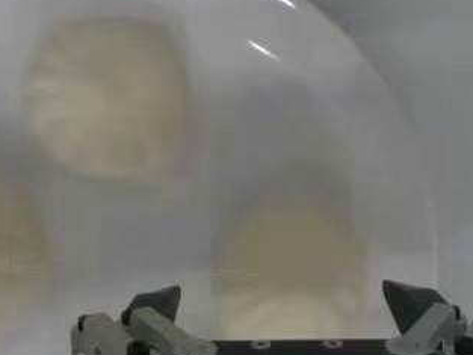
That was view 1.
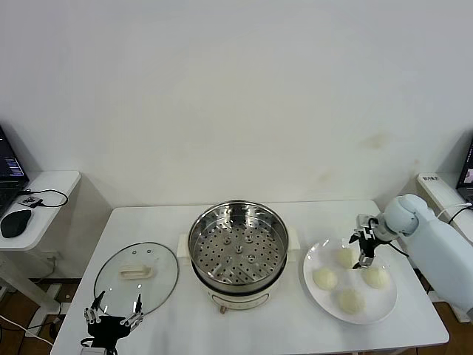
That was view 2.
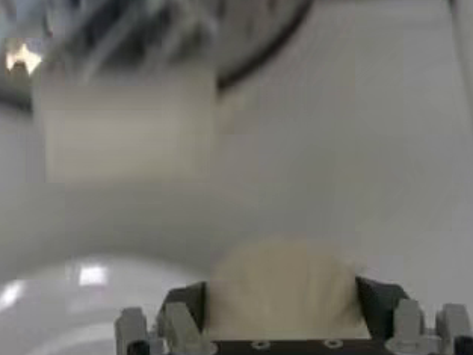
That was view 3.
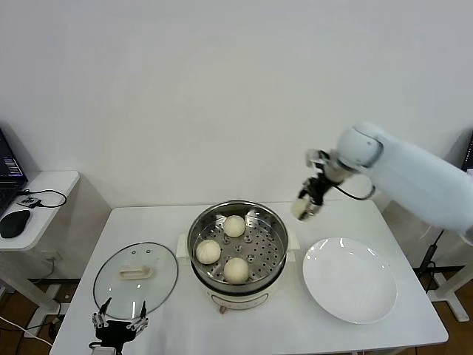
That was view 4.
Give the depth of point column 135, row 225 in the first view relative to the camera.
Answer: 0.264 m
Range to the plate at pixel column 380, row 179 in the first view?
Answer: 0.272 m
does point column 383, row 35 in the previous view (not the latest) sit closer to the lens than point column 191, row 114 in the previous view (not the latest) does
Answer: no
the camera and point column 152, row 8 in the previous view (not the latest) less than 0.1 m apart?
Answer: no
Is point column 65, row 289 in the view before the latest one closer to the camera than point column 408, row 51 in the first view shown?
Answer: no
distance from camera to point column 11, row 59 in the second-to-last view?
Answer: 0.284 m
